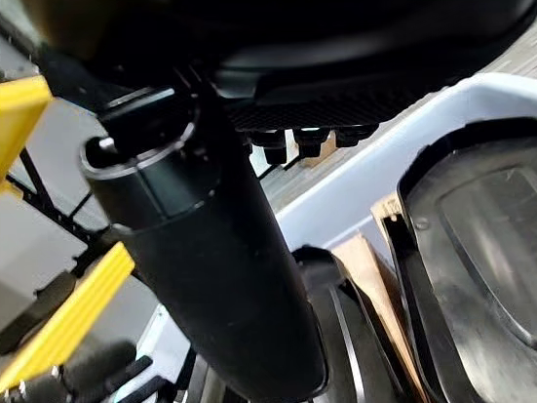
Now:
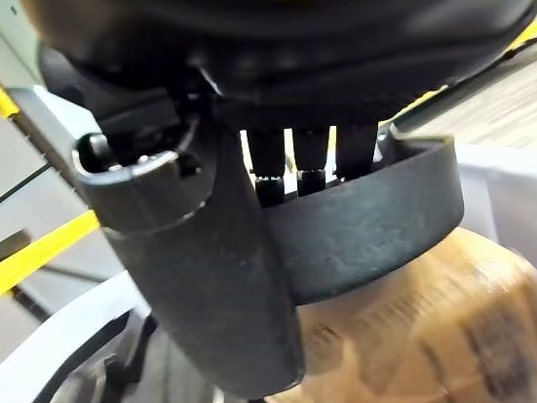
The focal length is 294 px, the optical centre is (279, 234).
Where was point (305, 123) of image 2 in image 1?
on the gripper
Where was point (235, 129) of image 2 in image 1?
on the gripper
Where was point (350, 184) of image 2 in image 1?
moved
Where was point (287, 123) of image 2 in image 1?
on the gripper
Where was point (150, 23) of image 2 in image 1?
on the gripper
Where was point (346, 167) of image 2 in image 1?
moved
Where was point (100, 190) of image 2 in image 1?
on the gripper
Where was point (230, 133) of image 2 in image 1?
on the gripper
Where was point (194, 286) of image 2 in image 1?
on the gripper
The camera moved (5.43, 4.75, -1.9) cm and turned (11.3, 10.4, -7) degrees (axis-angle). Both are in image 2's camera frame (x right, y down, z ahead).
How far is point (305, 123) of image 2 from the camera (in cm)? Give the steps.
Match in image 1: it moves with the camera, so can't triangulate
Estimated depth ~ 6.5 cm
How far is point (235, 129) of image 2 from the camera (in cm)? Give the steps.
Match in image 1: it moves with the camera, so can't triangulate
Estimated depth ~ 6.2 cm
